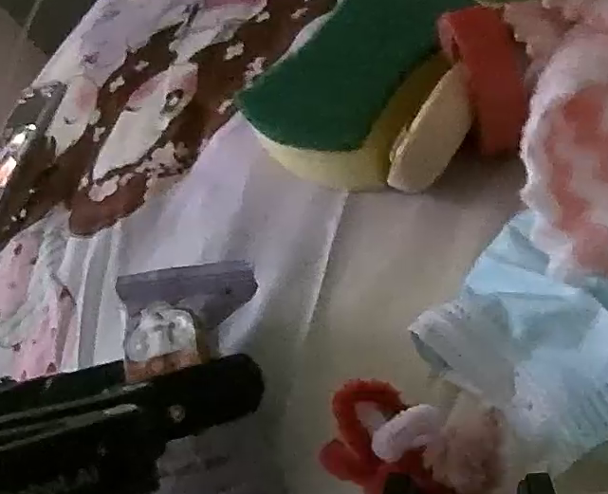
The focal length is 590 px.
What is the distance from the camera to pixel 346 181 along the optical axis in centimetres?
22.1

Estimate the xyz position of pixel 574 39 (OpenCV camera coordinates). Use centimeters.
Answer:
(7.8, -6.7, 15.7)

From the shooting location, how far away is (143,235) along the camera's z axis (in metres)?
0.28

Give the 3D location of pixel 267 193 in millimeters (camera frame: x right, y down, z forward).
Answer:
(-16, -23, 251)

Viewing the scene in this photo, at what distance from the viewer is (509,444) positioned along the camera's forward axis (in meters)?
0.13

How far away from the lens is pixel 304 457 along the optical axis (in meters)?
0.18

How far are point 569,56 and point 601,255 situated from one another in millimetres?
66

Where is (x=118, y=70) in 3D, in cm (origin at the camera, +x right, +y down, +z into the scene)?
(-14.1, -12.9, 40.1)

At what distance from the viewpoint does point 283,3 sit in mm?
344

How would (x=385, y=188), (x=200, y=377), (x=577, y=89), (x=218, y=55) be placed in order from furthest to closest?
(x=218, y=55), (x=385, y=188), (x=200, y=377), (x=577, y=89)

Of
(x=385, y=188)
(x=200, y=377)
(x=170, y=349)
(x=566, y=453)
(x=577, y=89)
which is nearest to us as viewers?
(x=566, y=453)

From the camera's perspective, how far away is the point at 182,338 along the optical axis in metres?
0.18

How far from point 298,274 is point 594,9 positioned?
0.14 metres

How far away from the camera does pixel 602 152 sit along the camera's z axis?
136mm

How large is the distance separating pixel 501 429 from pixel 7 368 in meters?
0.28

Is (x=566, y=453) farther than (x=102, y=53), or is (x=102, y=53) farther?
(x=102, y=53)

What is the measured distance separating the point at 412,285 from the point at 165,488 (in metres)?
0.11

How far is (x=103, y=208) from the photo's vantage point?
0.32m

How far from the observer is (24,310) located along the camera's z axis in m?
0.32

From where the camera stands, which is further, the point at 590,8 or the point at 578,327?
the point at 590,8

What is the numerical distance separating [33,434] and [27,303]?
0.23 m

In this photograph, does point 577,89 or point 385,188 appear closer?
point 577,89

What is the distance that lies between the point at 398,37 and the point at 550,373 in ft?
0.49
